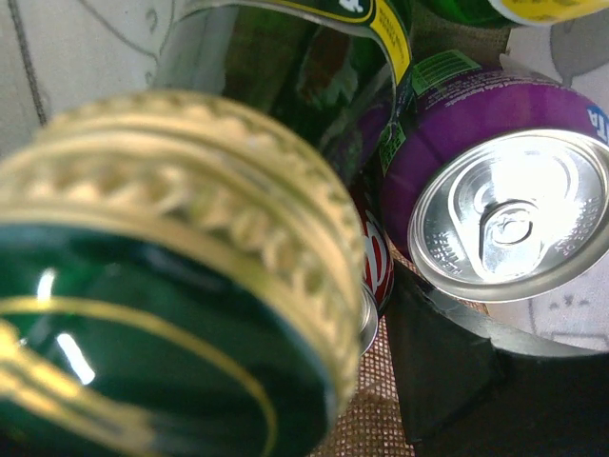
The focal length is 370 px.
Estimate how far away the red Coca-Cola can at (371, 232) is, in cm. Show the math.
Physical span ≈ 4.7 cm
Edge pixels: (368, 176), (378, 321)
Span in pixels = √((378 − 368)² + (321 − 176)²) = 145 px
Distance from the camera = focal length × physical span ÷ span in pixels = 370 × 4.7 ÷ 145 = 12.0 cm
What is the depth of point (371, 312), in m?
0.110
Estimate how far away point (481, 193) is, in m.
0.093
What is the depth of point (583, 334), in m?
0.115
